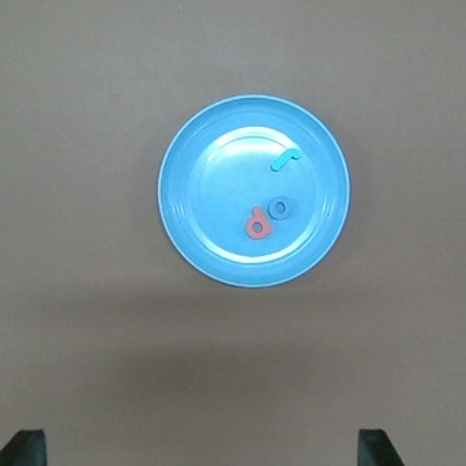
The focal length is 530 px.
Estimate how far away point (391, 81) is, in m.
0.56
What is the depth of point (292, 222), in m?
0.57
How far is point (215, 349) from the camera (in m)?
0.59
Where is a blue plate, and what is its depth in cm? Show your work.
Position in the image: (252, 184)
Endpoints: (158, 191), (349, 191)
Apparent span = 349 - 158 = 191 px
Real span ≈ 19.7 cm
Distance = focal length × real span / apparent span = 530 × 19.7 / 191 = 54.7 cm
